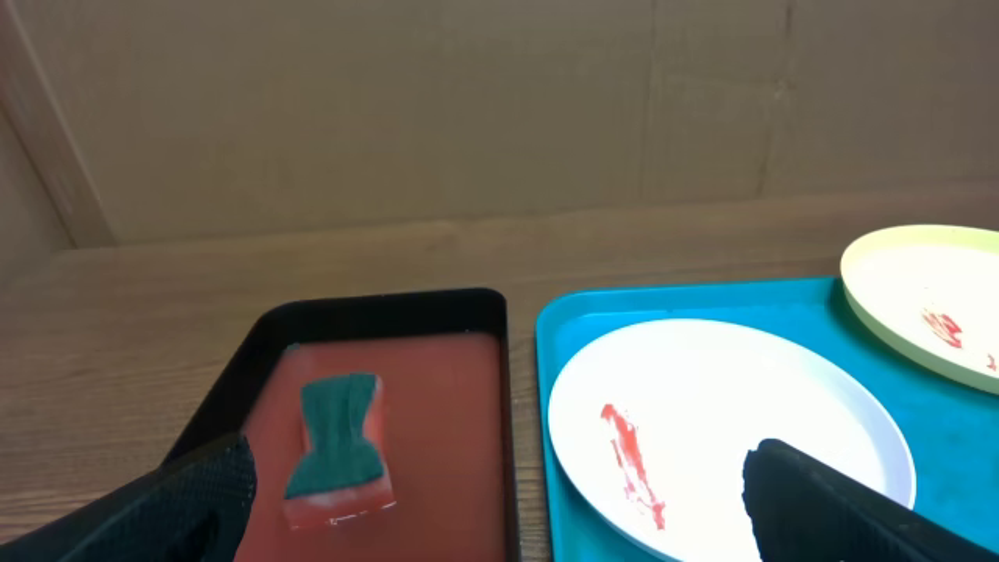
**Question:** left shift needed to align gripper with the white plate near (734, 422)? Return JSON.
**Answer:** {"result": false}

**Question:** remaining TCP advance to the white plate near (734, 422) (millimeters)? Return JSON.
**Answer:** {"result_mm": 168}

